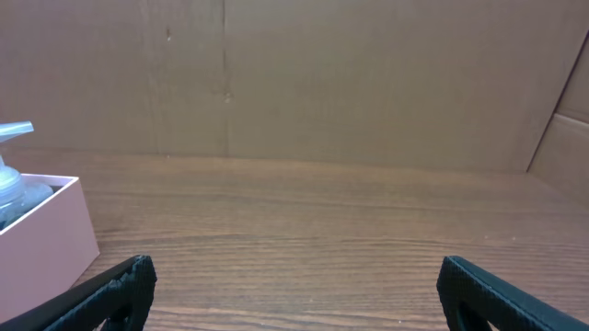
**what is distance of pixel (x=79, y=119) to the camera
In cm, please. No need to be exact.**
Around 60 cm

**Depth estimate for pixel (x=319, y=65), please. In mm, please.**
Around 569 mm

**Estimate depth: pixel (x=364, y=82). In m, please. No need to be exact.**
Around 0.58 m

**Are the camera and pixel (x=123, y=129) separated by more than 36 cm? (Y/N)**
Y

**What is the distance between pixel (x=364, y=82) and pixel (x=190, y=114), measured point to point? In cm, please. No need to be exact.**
Around 35 cm

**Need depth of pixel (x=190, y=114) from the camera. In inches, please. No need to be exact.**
Around 24 in

